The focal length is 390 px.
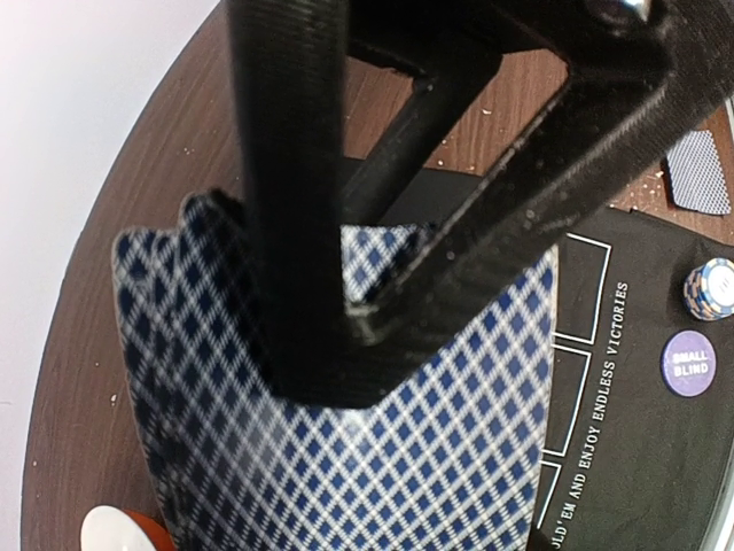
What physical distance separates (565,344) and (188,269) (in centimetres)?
24.4

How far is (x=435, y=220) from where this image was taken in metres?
0.271

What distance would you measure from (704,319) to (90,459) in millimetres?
573

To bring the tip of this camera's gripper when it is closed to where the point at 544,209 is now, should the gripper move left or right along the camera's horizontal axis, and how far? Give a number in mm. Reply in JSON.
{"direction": "right", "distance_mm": 19}

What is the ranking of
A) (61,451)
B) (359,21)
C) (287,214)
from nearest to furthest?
(287,214), (359,21), (61,451)

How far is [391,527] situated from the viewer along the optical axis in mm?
54

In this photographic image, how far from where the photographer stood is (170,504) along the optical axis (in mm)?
49

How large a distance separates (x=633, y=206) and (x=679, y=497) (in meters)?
0.220

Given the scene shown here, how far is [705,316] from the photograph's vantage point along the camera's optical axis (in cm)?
20.2

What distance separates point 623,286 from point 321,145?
27.0cm

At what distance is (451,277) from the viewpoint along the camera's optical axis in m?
0.046

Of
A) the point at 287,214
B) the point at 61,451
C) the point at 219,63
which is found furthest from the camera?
the point at 219,63

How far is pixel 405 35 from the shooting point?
0.255 feet

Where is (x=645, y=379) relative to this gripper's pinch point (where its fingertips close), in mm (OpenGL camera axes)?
(182, -11, -122)

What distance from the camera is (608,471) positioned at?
0.676ft

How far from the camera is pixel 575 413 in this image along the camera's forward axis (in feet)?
0.730

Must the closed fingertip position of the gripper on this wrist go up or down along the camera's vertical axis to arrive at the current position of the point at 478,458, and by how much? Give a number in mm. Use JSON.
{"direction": "up", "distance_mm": 25}

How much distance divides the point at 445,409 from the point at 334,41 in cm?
4.9

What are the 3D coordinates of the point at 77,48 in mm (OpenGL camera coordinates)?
(-372, 294, -313)

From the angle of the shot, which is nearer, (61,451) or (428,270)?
(428,270)

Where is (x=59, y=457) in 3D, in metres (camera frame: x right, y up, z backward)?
(-0.377, -0.202, -0.317)

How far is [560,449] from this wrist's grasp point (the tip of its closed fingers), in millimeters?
181

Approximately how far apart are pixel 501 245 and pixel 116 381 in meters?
0.404

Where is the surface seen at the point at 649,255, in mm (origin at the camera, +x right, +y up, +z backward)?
(199, 23, -234)

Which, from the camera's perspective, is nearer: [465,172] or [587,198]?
[587,198]

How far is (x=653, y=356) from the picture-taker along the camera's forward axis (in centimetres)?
21.8
